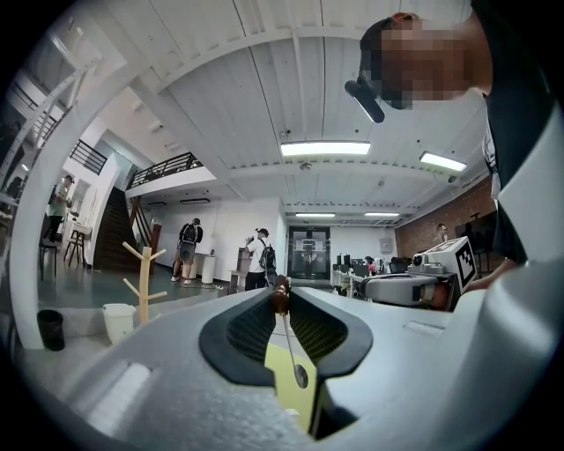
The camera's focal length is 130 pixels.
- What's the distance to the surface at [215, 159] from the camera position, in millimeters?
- Depth: 2414mm.
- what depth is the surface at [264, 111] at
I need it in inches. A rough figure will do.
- 61in.
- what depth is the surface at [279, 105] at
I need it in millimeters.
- The camera is 1450mm from the surface at [279, 105].
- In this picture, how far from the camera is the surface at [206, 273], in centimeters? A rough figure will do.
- It's 306cm away.
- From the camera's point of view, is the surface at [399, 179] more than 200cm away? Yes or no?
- yes
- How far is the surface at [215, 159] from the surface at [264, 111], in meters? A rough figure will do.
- Estimated: 1.44m.
